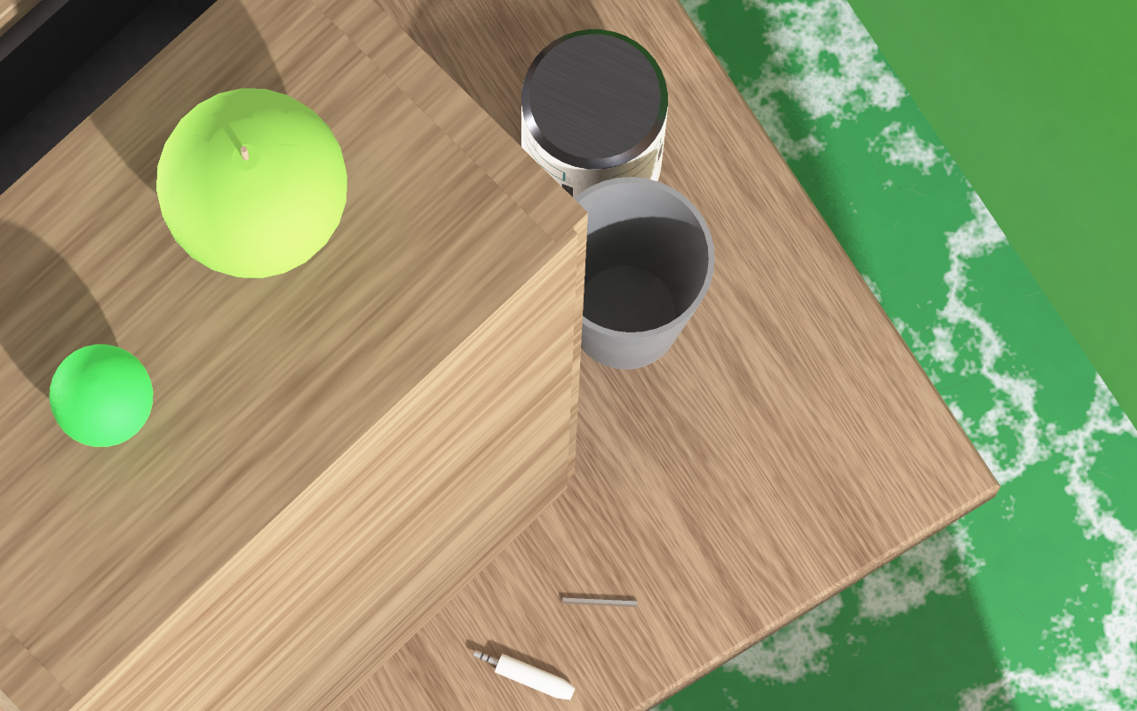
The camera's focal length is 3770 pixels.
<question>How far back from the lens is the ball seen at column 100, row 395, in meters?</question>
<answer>1.4 m</answer>
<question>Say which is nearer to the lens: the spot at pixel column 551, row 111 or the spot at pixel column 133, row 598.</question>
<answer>The spot at pixel column 133, row 598</answer>
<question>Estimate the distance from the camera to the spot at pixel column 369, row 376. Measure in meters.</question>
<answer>1.5 m</answer>
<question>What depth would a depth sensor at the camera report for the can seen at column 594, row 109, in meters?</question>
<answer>1.9 m</answer>
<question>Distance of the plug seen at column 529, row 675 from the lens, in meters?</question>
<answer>1.9 m</answer>
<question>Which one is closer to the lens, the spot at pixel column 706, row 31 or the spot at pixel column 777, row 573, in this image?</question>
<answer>The spot at pixel column 777, row 573</answer>
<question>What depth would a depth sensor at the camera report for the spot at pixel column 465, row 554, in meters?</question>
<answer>1.9 m</answer>
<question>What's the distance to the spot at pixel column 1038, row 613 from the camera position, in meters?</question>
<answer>2.6 m</answer>
